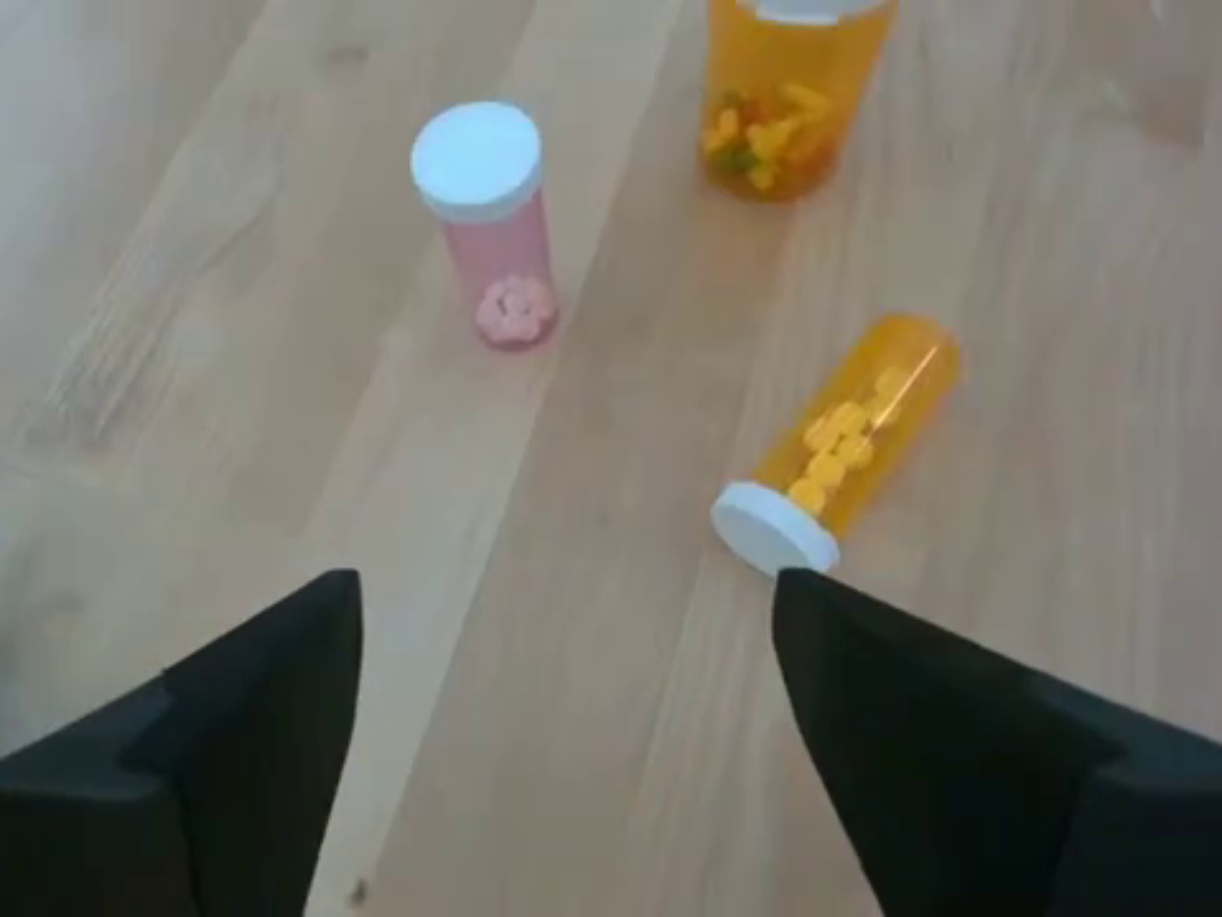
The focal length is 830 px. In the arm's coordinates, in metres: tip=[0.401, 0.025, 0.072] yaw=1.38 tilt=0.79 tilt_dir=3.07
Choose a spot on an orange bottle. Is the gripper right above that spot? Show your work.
Orange bottle: at (836, 459)
Where the gripper would land: (588, 703)
Error right in the image ≈ 0.055 m
Error up in the image ≈ 0.046 m
Image right, in the arm's axes = (cos(yaw), sin(yaw)) = (cos(1.38), sin(1.38)) = (0.190, 0.982)
Image up, in the arm's axes = (-sin(yaw), cos(yaw)) = (-0.982, 0.190)
Move = error right · image right + error up · image up = 0.055 · (0.190, 0.982) + 0.046 · (-0.982, 0.190) = (-0.035, 0.063) m
Target = tip + move = (0.401, 0.025) + (-0.035, 0.063) = (0.366, 0.088) m
Length of the move = √((-0.035)² + 0.063²) = 0.072 m
Lined up (within 0.02 m)? 0.072 ≥ 0.02, so no
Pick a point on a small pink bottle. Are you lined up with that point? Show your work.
Small pink bottle: at (492, 225)
Where the gripper would land: (588, 703)
Error right in the image ≈ -0.014 m
Error up in the image ≈ 0.085 m
Image right, in the arm's axes = (cos(yaw), sin(yaw)) = (cos(1.38), sin(1.38)) = (0.190, 0.982)
Image up, in the arm's axes = (-sin(yaw), cos(yaw)) = (-0.982, 0.190)
Move = error right · image right + error up · image up = -0.014 · (0.190, 0.982) + 0.085 · (-0.982, 0.190) = (-0.086, 0.002) m
Target = tip + move = (0.401, 0.025) + (-0.086, 0.002) = (0.315, 0.027) m
Length of the move = √((-0.086)² + 0.002²) = 0.086 m
Lined up (within 0.02 m)? 0.086 ≥ 0.02, so no
